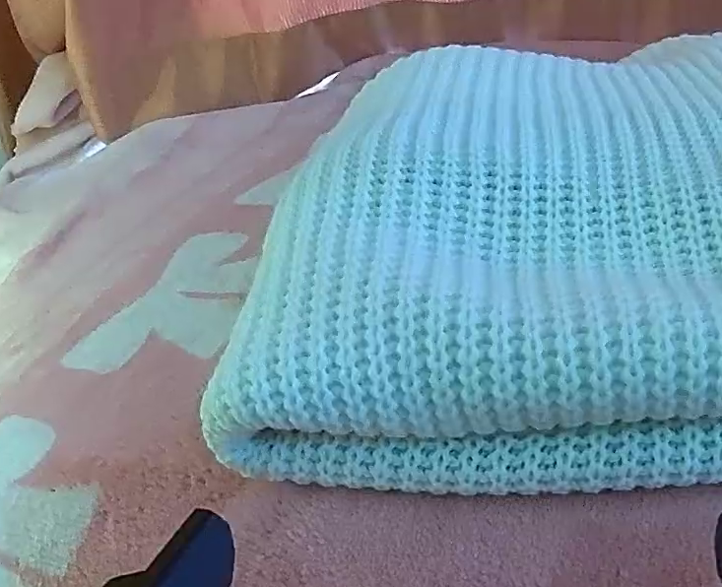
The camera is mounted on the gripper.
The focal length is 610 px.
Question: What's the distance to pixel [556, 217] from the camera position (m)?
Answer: 0.156 meters

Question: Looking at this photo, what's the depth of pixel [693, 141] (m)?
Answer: 0.163 meters

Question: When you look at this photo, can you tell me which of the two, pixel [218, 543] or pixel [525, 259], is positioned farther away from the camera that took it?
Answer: pixel [525, 259]

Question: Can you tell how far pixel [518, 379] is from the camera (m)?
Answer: 0.128 meters

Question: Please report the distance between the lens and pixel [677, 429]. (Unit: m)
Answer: 0.130 meters

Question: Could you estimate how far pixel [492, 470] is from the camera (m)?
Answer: 0.140 meters

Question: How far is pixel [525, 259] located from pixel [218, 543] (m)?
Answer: 0.098 meters

